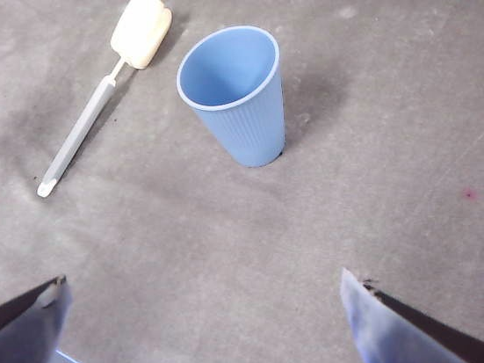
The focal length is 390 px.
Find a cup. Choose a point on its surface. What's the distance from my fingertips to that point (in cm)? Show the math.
Where the fingertips would meet: pixel (209, 286), depth: about 13.4 cm
Cup: pixel (229, 76), depth: about 36.3 cm
Forward = object depth - fingertip depth = 36.3 - 13.4 = 22.9 cm
Right of the fingertips: about 1.8 cm
Down from the fingertips: about -14.8 cm
Distance = sqrt(forward^2 + right^2 + down^2) = sqrt(22.9^2 + 1.8^2 + (-14.8)^2) = 27.3 cm
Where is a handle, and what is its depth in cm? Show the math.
Location: (102, 94)
Opposite edges: (39, 194), (112, 78)
Size in the image = sqrt((112 - 39)^2 + (194 - 78)^2) = 137 px
Real size: about 16.8 cm
Depth = focal length * real size / size in the image = 390 * 16.8 / 137 = 47.8 cm
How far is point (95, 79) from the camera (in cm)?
52.6
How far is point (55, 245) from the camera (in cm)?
43.2
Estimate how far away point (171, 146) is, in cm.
43.7
